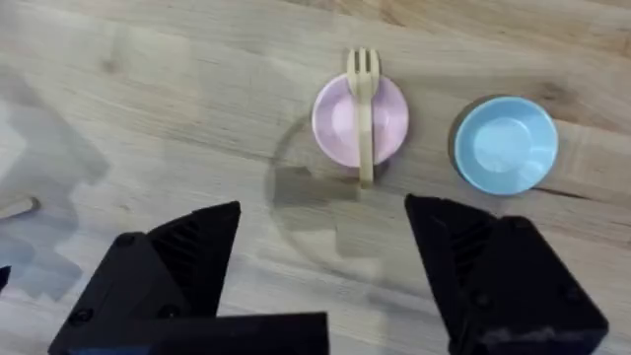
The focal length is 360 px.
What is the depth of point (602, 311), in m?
0.314
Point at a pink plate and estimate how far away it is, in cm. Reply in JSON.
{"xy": [338, 124], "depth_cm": 30.5}
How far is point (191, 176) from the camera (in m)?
0.332
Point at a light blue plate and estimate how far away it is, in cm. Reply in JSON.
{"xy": [505, 145], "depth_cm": 29.4}
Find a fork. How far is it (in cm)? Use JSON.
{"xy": [364, 111], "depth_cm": 29.8}
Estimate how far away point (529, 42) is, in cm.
28.5
